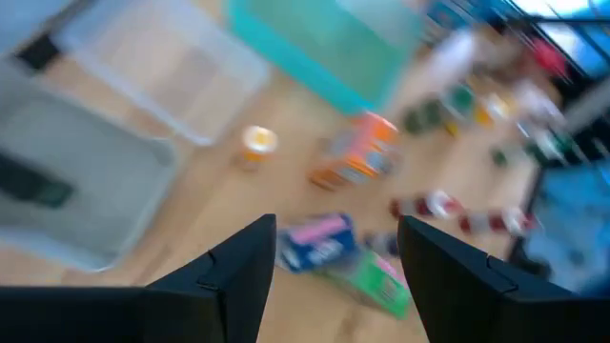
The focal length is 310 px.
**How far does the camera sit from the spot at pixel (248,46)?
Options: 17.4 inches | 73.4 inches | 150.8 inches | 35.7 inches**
17.4 inches

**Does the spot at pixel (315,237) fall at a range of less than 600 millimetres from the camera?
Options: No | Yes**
Yes

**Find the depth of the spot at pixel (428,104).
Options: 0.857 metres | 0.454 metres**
0.454 metres

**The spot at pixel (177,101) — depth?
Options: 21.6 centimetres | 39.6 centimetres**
39.6 centimetres

